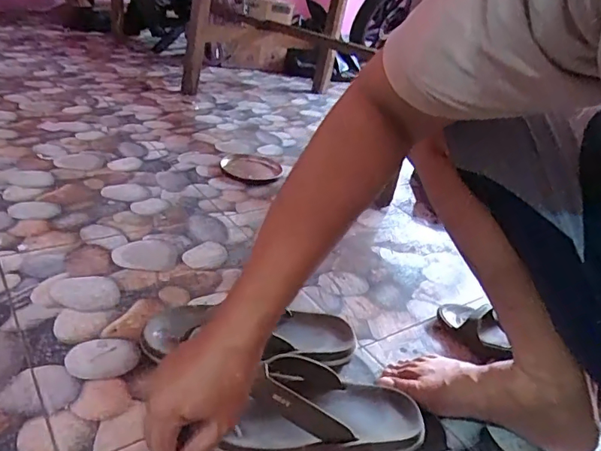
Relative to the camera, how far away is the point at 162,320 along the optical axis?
616 millimetres

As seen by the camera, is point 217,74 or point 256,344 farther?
point 217,74

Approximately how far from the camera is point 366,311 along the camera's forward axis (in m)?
0.762

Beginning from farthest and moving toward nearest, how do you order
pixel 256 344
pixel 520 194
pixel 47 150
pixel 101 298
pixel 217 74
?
pixel 217 74 > pixel 47 150 > pixel 101 298 > pixel 520 194 > pixel 256 344

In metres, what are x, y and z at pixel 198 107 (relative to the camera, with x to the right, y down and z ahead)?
(-0.341, -0.393, 1.588)

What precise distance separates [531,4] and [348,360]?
0.465 meters

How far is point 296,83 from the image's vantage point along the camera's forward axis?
2067 mm

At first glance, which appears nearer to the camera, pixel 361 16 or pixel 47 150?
pixel 47 150

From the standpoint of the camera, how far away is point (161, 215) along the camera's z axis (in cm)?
92.1

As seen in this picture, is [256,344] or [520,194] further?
[520,194]

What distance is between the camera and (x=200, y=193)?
1021 millimetres

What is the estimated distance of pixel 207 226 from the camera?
905 mm

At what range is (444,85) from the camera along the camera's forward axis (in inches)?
13.28

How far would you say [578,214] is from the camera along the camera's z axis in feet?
1.350

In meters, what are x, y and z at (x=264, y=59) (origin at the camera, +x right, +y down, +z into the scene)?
(-0.173, -0.781, 2.250)

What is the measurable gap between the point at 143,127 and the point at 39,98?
41.3cm

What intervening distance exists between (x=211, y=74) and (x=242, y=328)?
1.837 metres

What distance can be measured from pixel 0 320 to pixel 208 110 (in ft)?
3.571

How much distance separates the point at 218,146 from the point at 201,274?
627mm

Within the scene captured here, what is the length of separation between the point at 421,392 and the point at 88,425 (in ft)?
1.250

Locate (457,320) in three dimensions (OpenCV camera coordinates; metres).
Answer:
(0.241, 0.147, 0.760)

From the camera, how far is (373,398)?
571mm

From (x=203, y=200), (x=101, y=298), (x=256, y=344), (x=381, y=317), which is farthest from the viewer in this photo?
(x=203, y=200)
